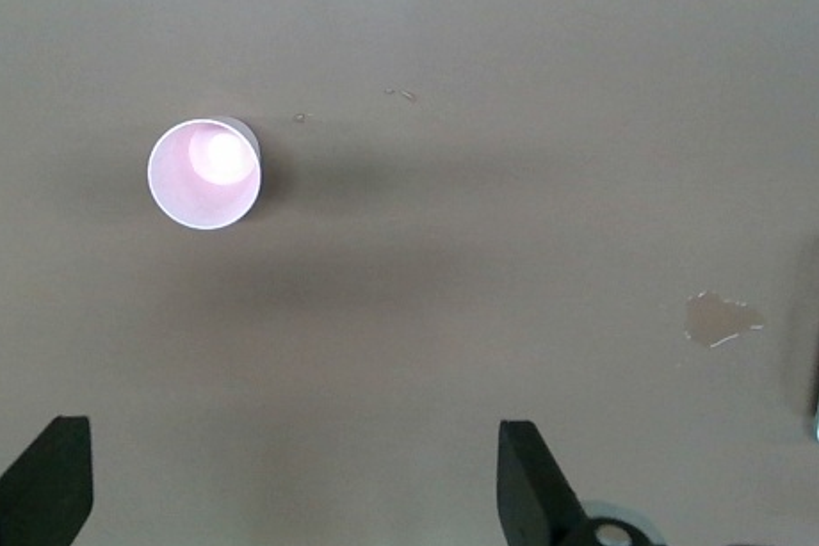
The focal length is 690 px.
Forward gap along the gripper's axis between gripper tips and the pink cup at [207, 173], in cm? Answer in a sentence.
Along the tool axis, the pink cup at [207, 173] sits beyond the tool tip by 38.9 cm.
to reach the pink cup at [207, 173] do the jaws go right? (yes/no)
No
